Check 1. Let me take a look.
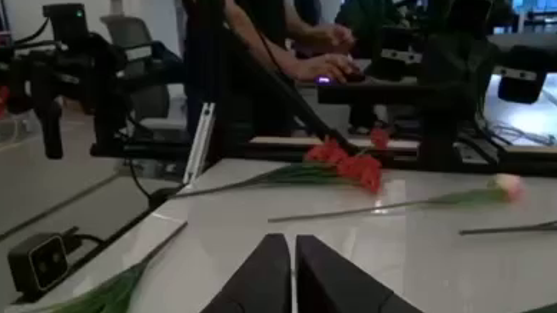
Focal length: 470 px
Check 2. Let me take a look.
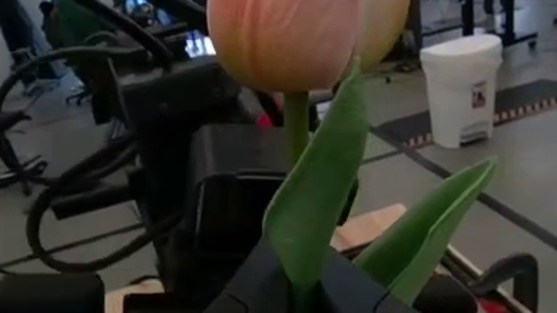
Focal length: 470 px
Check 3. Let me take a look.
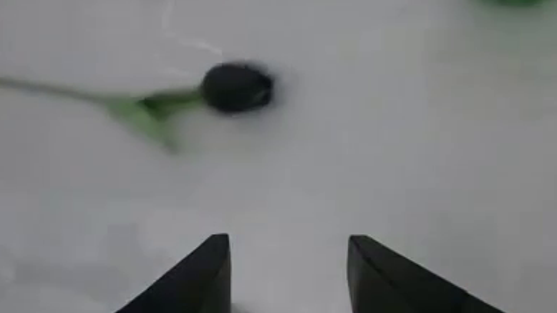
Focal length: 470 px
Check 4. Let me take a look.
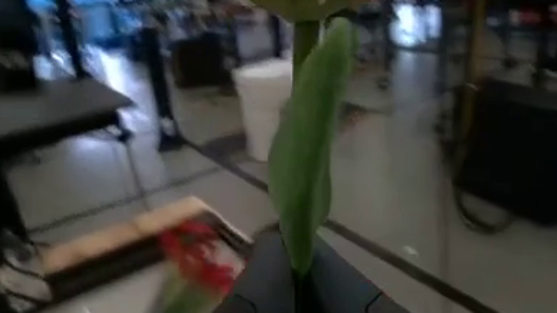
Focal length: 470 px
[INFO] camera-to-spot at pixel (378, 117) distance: 3.737m
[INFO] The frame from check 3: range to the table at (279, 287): 0.284m
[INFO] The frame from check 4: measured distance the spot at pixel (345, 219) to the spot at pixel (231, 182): 0.845m
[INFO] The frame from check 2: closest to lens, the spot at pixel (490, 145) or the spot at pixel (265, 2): the spot at pixel (265, 2)
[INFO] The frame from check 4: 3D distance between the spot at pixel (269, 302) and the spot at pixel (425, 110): 3.897m
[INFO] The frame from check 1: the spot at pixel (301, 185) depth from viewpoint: 0.679m
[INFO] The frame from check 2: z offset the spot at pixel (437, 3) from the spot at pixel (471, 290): 4.180m
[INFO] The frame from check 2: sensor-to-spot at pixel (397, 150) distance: 3.072m
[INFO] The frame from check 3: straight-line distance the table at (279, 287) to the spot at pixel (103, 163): 0.169m
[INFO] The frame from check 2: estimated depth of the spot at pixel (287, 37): 0.084m
